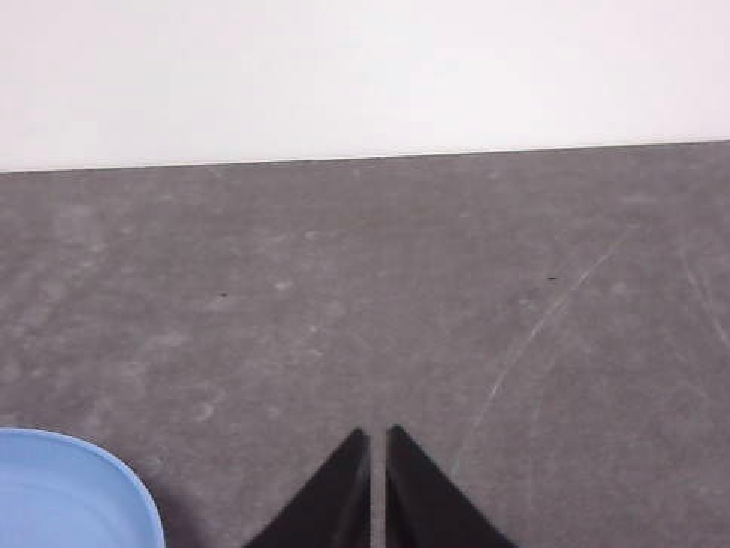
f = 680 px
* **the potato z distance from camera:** potato not found
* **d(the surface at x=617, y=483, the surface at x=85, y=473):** 23.6 centimetres
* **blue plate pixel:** x=9, y=533
